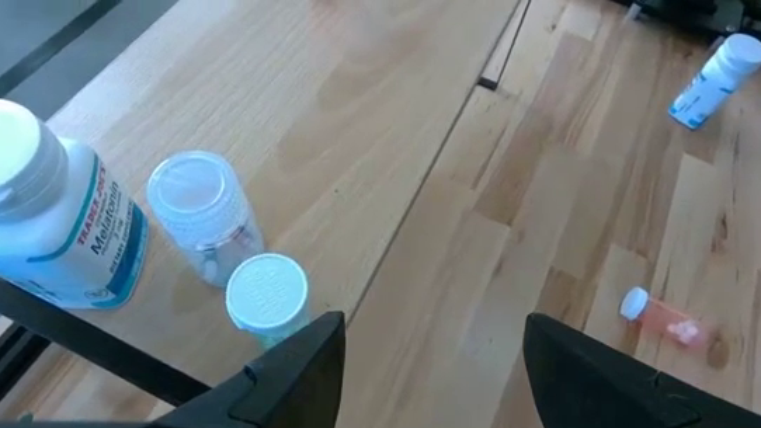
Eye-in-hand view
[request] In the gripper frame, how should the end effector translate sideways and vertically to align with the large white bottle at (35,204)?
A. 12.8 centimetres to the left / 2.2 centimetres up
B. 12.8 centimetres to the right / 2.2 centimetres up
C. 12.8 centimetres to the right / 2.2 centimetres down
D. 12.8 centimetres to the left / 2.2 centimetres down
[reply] A. 12.8 centimetres to the left / 2.2 centimetres up
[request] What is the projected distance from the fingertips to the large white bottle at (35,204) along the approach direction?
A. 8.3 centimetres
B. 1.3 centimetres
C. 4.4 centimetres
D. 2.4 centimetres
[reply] C. 4.4 centimetres
